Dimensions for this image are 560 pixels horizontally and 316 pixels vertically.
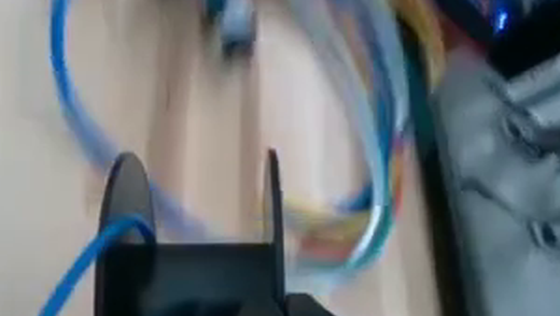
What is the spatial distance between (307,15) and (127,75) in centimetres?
16.2

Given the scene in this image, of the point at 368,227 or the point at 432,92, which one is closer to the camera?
the point at 368,227

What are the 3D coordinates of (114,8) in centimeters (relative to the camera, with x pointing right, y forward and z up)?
(-7.4, 26.9, 6.6)

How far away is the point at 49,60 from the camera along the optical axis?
230 millimetres

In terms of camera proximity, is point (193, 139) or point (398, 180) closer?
point (193, 139)

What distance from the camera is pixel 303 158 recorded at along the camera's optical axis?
0.320 metres

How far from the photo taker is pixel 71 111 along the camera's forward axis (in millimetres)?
227

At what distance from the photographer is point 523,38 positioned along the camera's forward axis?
3153mm

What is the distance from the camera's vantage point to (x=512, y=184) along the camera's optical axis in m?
2.752

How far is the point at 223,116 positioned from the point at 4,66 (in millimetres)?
105

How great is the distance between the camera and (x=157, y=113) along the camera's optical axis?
0.259m

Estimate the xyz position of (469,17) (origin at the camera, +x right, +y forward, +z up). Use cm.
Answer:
(65.3, 222.6, 48.2)

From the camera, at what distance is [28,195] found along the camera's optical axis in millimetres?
198

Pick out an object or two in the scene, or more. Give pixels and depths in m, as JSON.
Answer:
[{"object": "small black round puck", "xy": [187, 313], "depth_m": 0.120}]

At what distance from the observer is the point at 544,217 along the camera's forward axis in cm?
284.4

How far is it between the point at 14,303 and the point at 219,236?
0.095 metres

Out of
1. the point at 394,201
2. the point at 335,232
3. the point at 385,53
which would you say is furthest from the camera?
the point at 385,53
